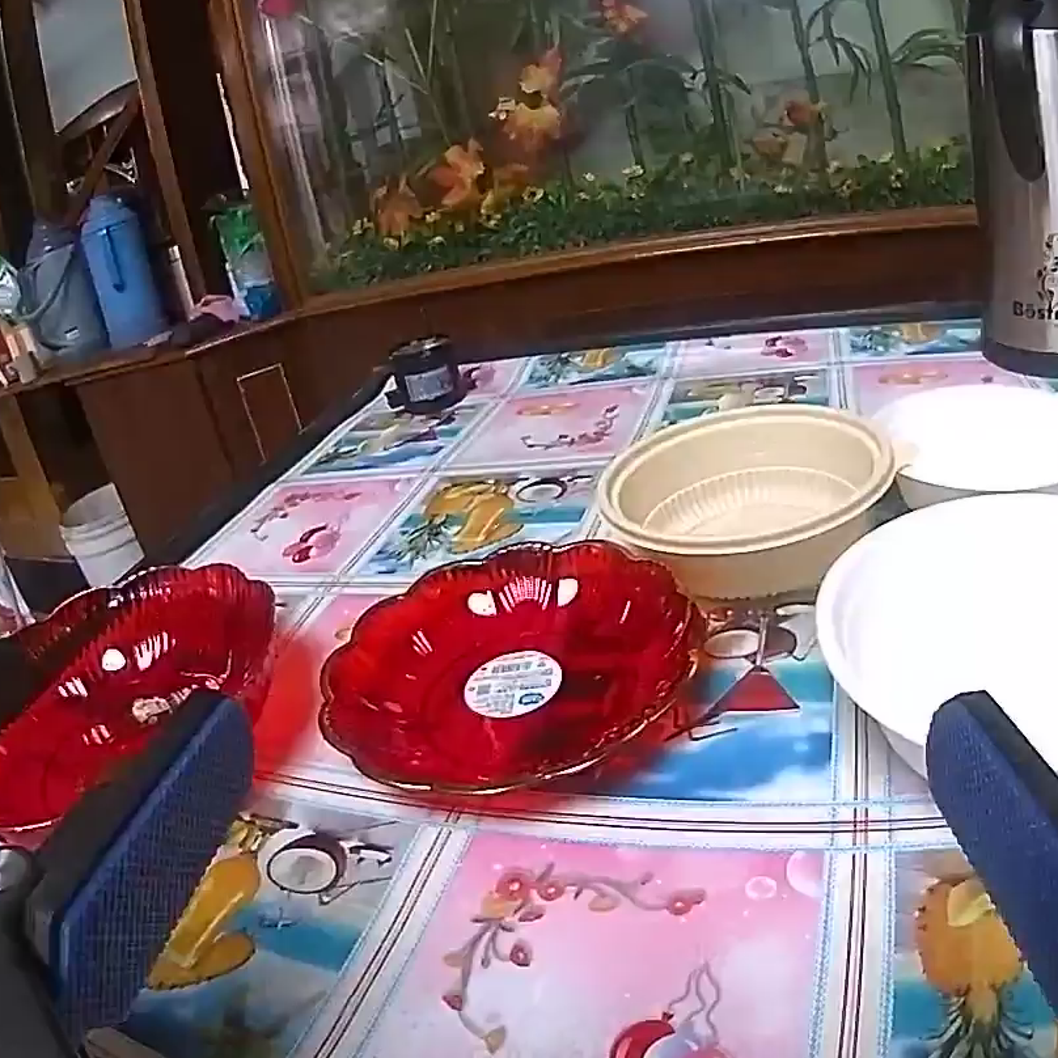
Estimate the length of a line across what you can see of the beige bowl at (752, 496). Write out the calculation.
True size ≈ 13.0 cm
Edge pixels: (603, 522), (890, 483)
Size in the image = √((890 - 603)² + (522 - 483)²) = 290 px
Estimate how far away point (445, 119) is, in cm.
142.4
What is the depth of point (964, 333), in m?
0.642
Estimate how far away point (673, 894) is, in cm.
22.8
